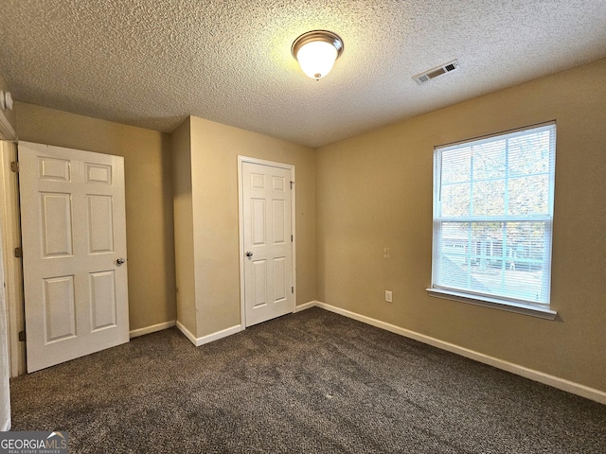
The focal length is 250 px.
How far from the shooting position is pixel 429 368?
2.19 metres

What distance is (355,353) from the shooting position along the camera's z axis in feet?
8.02

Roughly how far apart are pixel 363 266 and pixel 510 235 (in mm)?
1534

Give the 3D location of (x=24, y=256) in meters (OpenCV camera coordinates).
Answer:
(-2.39, 0.26, 2.14)

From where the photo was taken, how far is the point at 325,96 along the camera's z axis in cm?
221

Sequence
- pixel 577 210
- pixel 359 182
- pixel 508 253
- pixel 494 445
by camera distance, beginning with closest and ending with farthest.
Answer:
pixel 494 445, pixel 577 210, pixel 508 253, pixel 359 182

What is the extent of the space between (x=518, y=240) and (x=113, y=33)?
3.23 meters

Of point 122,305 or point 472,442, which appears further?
point 122,305

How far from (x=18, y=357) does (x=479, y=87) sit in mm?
4499

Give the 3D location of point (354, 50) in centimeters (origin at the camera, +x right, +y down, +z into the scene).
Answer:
(33, -115, 162)

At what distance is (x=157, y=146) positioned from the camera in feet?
9.71

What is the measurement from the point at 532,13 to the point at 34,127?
3797 millimetres

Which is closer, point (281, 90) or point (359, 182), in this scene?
point (281, 90)

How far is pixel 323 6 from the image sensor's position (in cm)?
129

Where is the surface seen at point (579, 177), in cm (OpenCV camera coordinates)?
(200, -36, 181)

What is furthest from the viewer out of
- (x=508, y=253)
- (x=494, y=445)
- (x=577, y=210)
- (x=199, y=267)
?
(x=199, y=267)

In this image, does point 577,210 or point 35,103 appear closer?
point 577,210

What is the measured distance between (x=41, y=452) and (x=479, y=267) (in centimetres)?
338

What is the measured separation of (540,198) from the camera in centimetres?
199

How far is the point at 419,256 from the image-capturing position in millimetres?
2666

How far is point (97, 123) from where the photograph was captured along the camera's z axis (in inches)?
102

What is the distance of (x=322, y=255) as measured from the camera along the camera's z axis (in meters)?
3.76

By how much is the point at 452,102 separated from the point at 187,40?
226cm
